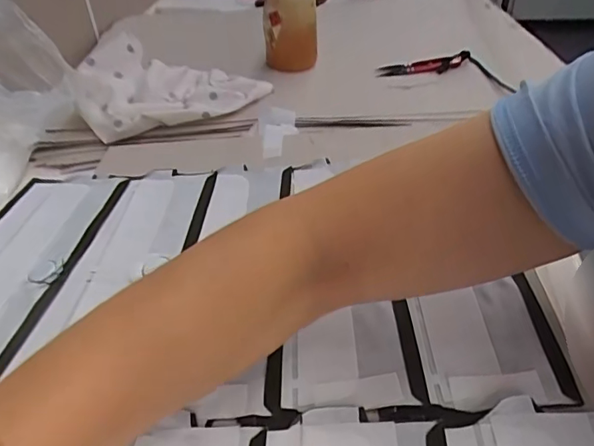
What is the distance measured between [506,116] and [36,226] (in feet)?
1.194

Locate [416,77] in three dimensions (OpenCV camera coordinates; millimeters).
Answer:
(142, -173, 586)

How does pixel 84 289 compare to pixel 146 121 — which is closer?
pixel 84 289

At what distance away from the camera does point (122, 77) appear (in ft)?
1.819

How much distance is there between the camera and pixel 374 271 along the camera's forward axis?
0.254 meters

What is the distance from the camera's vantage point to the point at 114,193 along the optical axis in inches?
17.58

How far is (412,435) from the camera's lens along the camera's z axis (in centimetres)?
25.8

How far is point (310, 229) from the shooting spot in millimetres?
254

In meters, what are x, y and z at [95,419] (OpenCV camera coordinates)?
(-0.087, 0.085, 0.213)

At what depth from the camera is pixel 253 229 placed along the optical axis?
263 millimetres

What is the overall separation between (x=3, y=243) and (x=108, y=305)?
8.28 inches

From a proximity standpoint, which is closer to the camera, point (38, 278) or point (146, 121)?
point (38, 278)

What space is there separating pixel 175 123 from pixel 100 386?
375mm

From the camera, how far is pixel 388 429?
0.262 m

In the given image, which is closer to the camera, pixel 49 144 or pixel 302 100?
pixel 49 144

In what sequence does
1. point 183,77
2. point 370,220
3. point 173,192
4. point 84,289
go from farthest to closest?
point 183,77
point 173,192
point 84,289
point 370,220

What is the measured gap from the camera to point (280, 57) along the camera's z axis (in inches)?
28.30

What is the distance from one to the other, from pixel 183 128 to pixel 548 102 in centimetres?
40.5

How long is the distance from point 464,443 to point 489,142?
0.154 metres

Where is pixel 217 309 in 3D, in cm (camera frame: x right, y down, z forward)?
(-3.9, 4.3, 24.3)

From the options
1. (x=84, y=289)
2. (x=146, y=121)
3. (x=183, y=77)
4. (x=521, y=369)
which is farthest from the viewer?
(x=183, y=77)

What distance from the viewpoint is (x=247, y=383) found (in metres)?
0.290

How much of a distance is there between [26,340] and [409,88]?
0.461m
